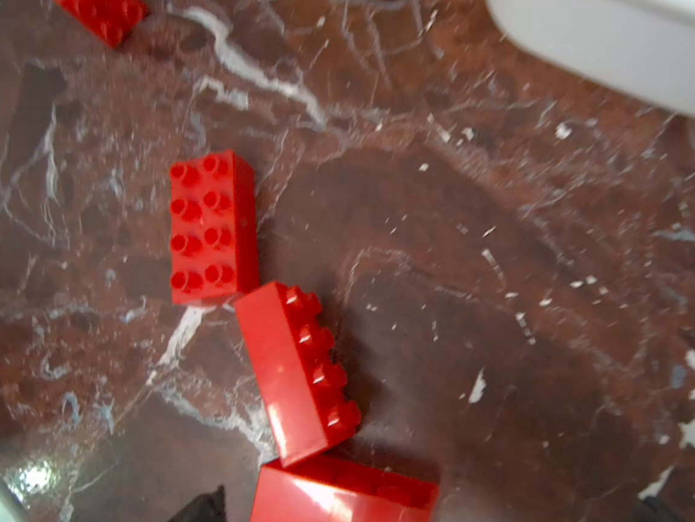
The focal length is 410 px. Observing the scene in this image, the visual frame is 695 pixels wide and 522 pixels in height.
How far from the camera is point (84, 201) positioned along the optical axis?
25.4cm

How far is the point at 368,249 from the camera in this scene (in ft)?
0.63

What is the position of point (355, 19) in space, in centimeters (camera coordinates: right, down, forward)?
(0.6, -11.8, 22.3)

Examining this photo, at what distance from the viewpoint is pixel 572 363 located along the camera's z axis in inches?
6.01

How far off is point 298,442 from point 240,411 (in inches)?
2.12

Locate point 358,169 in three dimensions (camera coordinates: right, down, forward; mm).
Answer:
(7, -41, 204)

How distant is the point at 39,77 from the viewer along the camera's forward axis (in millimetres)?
287

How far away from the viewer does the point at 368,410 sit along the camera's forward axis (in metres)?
0.18

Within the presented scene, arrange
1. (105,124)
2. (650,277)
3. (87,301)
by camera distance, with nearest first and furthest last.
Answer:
(650,277)
(87,301)
(105,124)

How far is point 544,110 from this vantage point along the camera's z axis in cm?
17.9

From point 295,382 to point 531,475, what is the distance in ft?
0.32

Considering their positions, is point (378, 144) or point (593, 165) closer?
point (593, 165)

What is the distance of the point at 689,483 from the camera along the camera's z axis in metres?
0.13

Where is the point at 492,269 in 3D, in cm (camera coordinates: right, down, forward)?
(6.4, 0.3, 17.2)

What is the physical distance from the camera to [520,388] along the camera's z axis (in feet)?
0.52

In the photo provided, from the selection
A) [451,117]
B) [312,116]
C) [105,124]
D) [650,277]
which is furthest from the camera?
[105,124]

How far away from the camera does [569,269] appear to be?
161mm

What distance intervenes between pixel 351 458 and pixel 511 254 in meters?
0.11

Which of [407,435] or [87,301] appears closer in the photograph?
[407,435]

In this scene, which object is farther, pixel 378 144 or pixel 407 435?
pixel 378 144

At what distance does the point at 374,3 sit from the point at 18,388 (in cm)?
25.9

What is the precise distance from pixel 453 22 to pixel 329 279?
134 mm

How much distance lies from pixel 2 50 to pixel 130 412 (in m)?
0.23
